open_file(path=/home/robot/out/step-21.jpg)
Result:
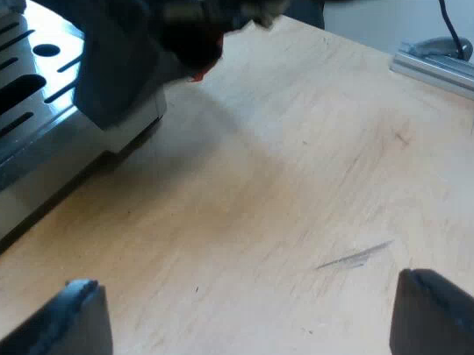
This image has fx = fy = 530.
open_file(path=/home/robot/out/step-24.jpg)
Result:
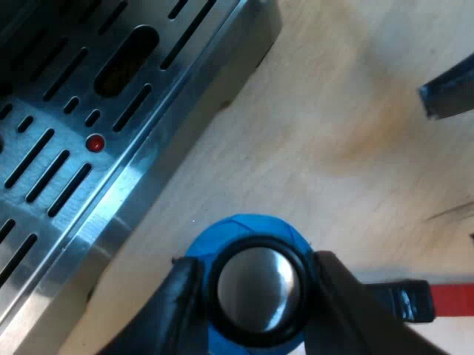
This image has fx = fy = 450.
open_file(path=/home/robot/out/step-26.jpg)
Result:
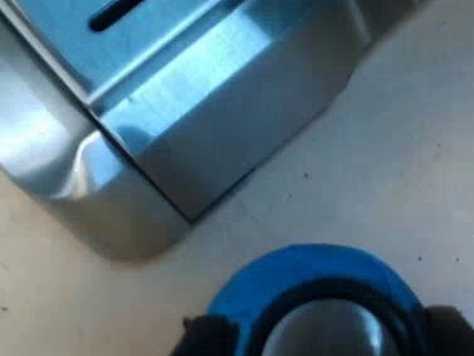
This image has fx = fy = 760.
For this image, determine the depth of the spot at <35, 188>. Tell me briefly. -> About 17.5 cm.
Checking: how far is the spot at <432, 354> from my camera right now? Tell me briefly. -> The spot at <432, 354> sits about 10.1 cm away.
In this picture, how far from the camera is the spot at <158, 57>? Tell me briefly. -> 17.5 cm.
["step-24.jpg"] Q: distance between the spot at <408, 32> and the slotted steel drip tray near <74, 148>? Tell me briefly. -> Around 26.5 cm, point to point.
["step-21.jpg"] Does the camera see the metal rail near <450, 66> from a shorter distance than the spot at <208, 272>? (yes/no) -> no
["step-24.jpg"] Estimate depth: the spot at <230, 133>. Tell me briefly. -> Depth: 32.9 cm.
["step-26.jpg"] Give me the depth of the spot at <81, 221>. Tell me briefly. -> About 18.4 cm from the camera.
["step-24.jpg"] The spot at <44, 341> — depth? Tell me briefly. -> It's 25.5 cm away.
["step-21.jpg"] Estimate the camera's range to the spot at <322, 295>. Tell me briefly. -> That's 33.4 cm.
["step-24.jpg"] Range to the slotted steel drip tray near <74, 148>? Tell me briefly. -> The depth is 26.4 cm.
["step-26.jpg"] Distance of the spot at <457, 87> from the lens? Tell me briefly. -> Around 22.2 cm.
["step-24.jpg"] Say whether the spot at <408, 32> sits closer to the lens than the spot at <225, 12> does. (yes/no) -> no
